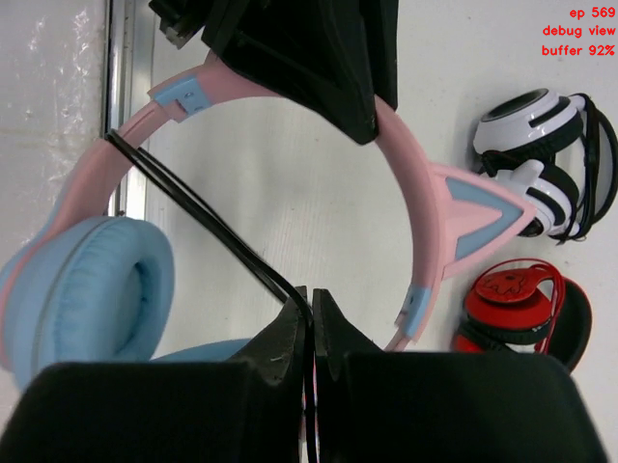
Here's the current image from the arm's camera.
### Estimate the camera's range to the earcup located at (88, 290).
roughly 14.5 centimetres

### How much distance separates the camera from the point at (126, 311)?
roughly 17.5 centimetres

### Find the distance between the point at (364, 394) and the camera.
roughly 3.5 centimetres

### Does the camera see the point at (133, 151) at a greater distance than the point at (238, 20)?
yes

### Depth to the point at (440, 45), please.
roughly 40.8 centimetres

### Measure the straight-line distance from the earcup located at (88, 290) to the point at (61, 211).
roughly 4.8 centimetres

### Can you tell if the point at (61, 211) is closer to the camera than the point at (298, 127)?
yes

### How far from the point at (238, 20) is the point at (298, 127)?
roughly 25.1 centimetres

